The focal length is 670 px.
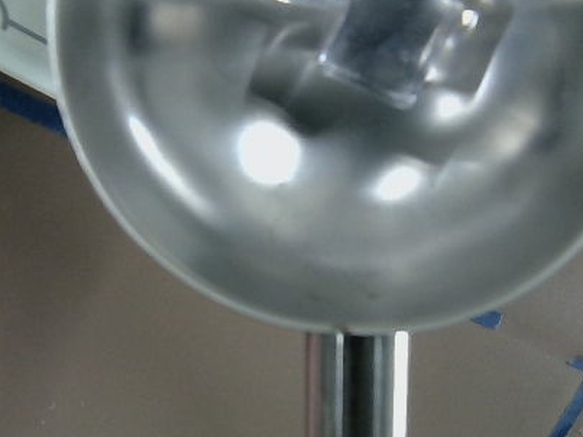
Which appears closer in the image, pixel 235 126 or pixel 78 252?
pixel 235 126

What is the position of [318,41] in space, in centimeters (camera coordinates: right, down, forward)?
(0.6, -3.7, 14.2)

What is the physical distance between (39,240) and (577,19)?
9.14 inches

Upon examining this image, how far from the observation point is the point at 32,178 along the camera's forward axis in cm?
28.4

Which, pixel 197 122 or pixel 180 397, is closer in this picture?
pixel 197 122

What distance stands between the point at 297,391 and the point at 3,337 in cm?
14.1

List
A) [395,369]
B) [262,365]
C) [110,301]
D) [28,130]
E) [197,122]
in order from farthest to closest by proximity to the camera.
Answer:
[262,365], [110,301], [28,130], [197,122], [395,369]

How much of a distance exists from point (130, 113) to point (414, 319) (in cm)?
6.5

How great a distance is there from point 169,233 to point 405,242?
45 mm

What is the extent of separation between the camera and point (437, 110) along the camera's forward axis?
0.142 metres

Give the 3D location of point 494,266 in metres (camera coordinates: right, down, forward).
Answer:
(0.038, 0.009, 0.125)

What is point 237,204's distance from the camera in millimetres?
132

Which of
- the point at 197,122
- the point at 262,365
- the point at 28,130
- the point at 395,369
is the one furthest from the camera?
the point at 262,365

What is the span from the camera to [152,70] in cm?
13.3

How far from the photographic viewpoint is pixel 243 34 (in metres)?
0.141

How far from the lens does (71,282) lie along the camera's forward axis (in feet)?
0.973

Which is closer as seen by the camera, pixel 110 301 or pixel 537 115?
pixel 537 115

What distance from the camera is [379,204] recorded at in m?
0.136

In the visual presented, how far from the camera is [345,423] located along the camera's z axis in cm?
10.6

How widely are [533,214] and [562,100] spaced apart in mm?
25

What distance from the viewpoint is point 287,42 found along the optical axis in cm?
14.3

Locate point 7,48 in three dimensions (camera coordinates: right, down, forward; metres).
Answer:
(-0.111, -0.066, 0.267)

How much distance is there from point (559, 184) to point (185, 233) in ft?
0.238
